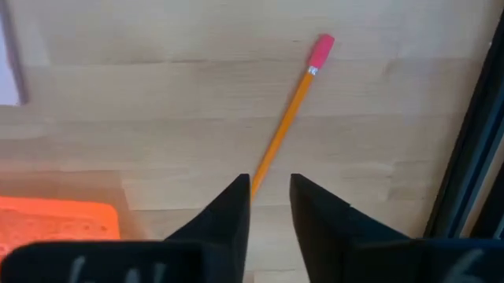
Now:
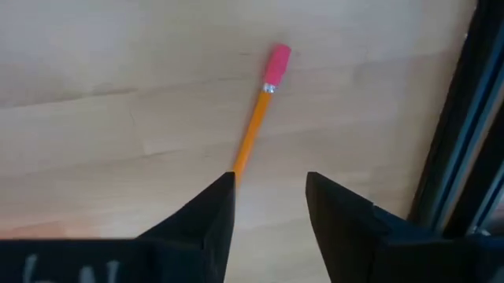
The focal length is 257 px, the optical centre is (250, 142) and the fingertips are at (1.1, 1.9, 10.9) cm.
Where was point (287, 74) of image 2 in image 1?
[328, 61]
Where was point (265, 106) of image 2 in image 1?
[307, 89]
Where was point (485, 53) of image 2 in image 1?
out of view
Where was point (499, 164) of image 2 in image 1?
out of view
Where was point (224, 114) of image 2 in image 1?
[271, 91]
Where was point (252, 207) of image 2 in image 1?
[280, 185]
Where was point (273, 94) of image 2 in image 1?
[315, 77]
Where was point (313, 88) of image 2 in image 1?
[349, 76]
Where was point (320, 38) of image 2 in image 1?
[359, 33]
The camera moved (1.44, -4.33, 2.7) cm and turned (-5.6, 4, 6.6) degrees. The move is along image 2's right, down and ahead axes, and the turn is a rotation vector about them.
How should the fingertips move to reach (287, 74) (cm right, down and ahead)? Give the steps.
Match in image 1: (328, 61)
Lens distortion: small
With the camera's turn undone = (328, 61) rotated by (5.6, -4, -6.6) degrees = (300, 26)
Disparity in y = 26 − 74 = -48 px
Pixels from centre = 26 − 142 = -116 px
Depth = (focal length × move down − pixels from centre × move ahead) ÷ disparity = (257 × (-4.33) − (-116) × 2.7) ÷ (-48) = (-1112.81 − (-313.2)) ÷ (-48) = -799.61 ÷ (-48) = 16.7 cm
Right of the camera = (x − centre x) × depth ÷ focal length = (287 − 250) × 16.7 ÷ 257 = 2.4 cm
Down from the camera = (y − centre y) × depth ÷ focal length = (74 − 142) × 16.7 ÷ 257 = -4.4 cm
Offset = (right, down, depth) − fingertips = (2.4, -4.4, 16.7) − (1.1, 1.9, 10.9) = (1.3, -6.3, 5.8) cm
Would the fingertips close on that exact spot? no
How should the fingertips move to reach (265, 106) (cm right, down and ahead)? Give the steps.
Match in image 1: (307, 89)
Lens distortion: small
With the camera's turn undone = (307, 89) rotated by (5.6, -4, -6.6) degrees = (282, 58)
Disparity in y = 58 − 106 = -48 px
Pixels from centre = 58 − 142 = -84 px
Depth = (focal length × move down − pixels from centre × move ahead) ÷ disparity = (257 × (-4.33) − (-84) × 2.7) ÷ (-48) = (-1112.81 − (-226.8)) ÷ (-48) = -886.01 ÷ (-48) = 18.5 cm
Right of the camera = (x − centre x) × depth ÷ focal length = (265 − 250) × 18.5 ÷ 257 = 1.1 cm
Down from the camera = (y − centre y) × depth ÷ focal length = (106 − 142) × 18.5 ÷ 257 = -2.6 cm
Offset = (right, down, depth) − fingertips = (1.1, -2.6, 18.5) − (1.1, 1.9, 10.9) = (0.0, -4.5, 7.6) cm
Would the fingertips close on that exact spot? no
